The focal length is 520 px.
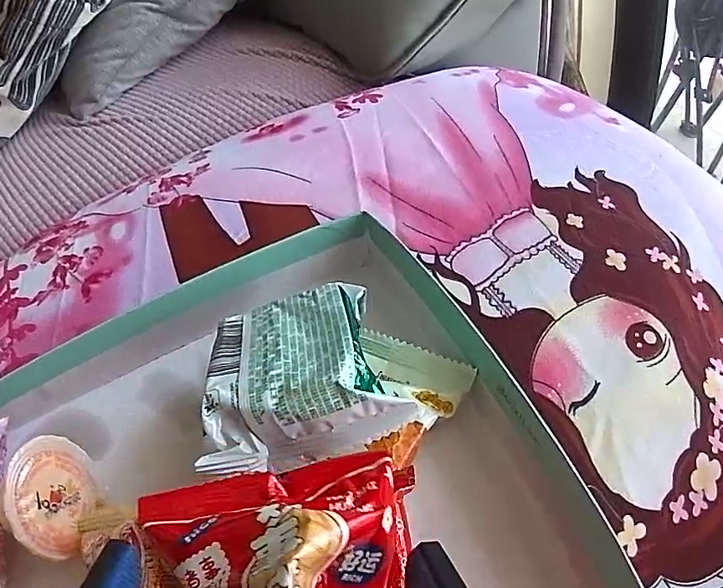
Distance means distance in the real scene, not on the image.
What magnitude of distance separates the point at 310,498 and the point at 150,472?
0.097 metres

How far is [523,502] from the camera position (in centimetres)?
16.0

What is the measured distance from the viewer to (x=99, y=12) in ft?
1.253

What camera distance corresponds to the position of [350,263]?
238 millimetres

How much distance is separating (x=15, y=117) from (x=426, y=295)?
0.427m

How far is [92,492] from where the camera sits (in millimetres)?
168

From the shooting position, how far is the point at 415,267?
0.683ft

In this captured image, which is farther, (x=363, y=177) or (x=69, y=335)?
(x=363, y=177)

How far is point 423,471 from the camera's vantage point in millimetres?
172

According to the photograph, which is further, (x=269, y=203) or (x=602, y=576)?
(x=269, y=203)

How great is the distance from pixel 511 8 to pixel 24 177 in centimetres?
45.6

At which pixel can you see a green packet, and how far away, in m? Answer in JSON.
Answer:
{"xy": [284, 366], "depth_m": 0.154}

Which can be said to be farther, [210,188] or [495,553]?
[210,188]

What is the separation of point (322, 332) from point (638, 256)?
0.171 m

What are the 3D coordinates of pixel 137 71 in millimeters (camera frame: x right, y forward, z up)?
(-190, 413, 216)

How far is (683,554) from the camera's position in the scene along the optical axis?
142mm

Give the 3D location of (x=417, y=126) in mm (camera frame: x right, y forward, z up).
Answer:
(40, 327, 111)

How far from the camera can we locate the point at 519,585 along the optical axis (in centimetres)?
14.2
